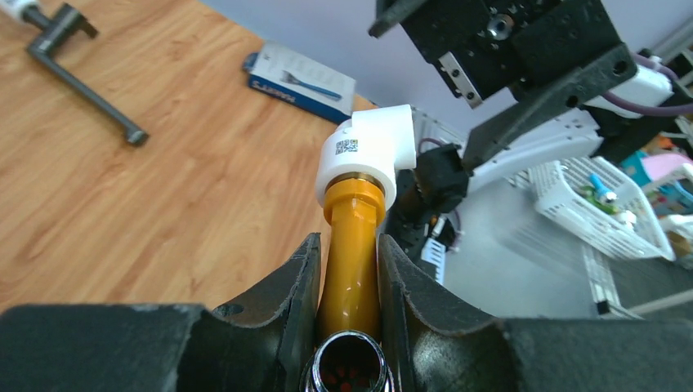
1. From the camera, how far is the point at <565, 263>? Measure in inches.
Around 30.1 inches
2. How much more depth does the point at <247, 193> have than the point at <109, 198>? Measure in inches.
Around 3.4 inches
3. what depth is the point at <664, 121> at
Measure in inches.
Around 17.3 inches
4. What's nearer the camera in this picture, the point at <204, 26> or the point at <621, 120>?
The point at <621, 120>
